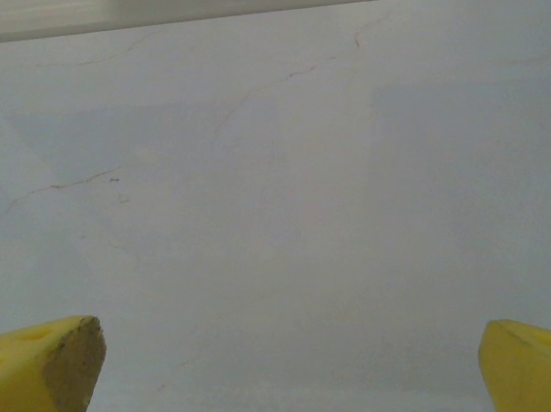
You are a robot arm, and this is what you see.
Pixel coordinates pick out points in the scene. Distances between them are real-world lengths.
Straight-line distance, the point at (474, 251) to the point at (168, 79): 271mm.
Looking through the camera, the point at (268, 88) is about 294mm away.
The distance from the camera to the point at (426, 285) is 172mm.
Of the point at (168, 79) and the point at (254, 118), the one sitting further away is the point at (168, 79).
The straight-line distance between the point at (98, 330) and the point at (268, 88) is 237mm.
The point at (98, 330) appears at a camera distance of 95mm.
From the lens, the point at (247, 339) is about 170mm away.
